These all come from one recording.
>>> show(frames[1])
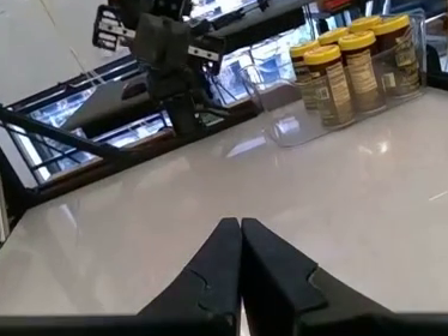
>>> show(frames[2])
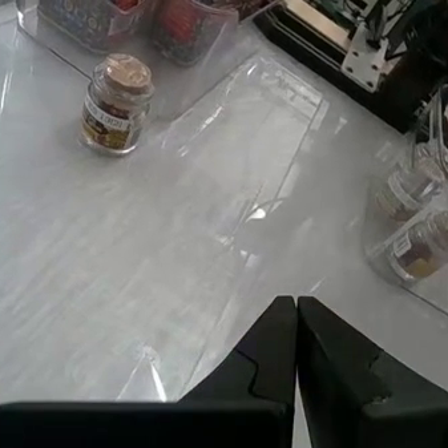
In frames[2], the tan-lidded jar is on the left.
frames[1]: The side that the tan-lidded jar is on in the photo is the right.
